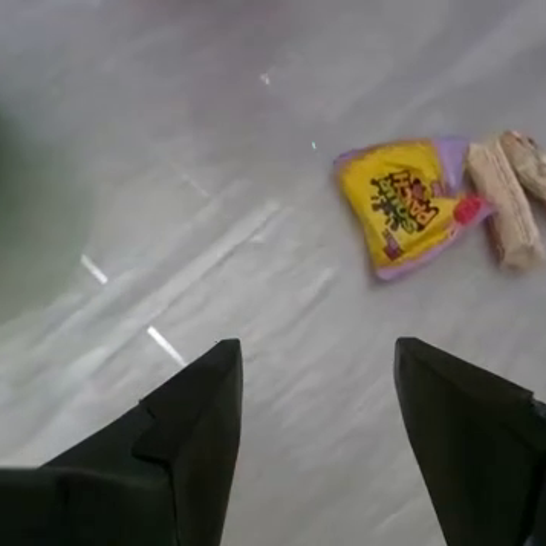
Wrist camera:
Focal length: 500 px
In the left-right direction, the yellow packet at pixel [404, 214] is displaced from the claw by sixty-three millimetres right.
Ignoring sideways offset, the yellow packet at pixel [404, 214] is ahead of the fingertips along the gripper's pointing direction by one hundred seventy-one millimetres.
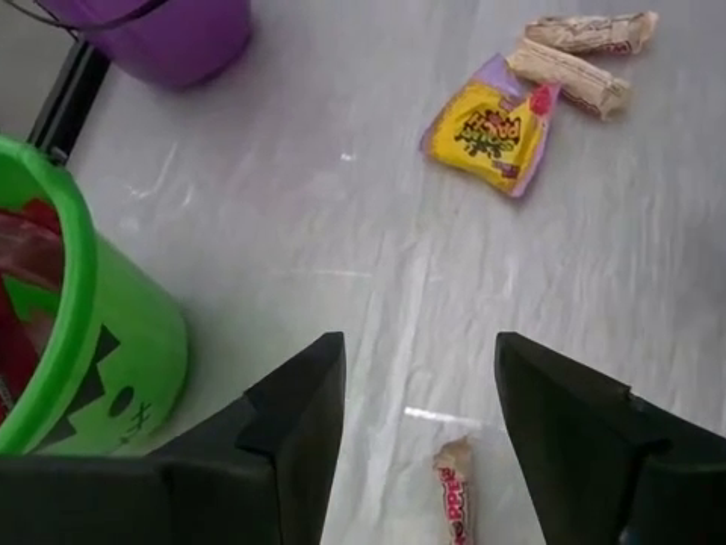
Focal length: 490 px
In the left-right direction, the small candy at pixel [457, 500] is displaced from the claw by twenty-eight millimetres right.
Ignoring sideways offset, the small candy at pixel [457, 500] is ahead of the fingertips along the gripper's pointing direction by eighty-eight millimetres.
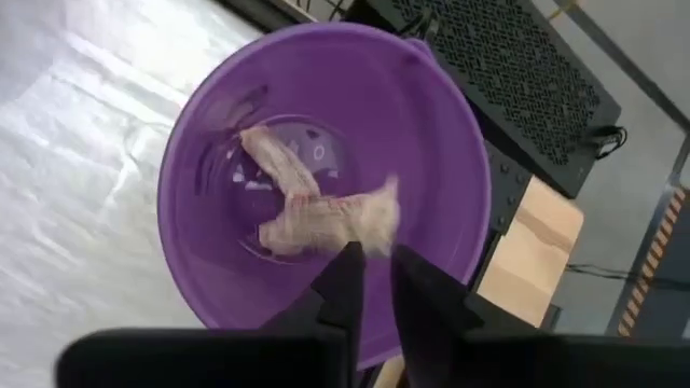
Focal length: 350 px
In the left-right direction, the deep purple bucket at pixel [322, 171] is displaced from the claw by twenty-seven millimetres left.
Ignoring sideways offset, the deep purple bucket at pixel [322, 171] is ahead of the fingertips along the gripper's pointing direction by one hundred thirty-eight millimetres.
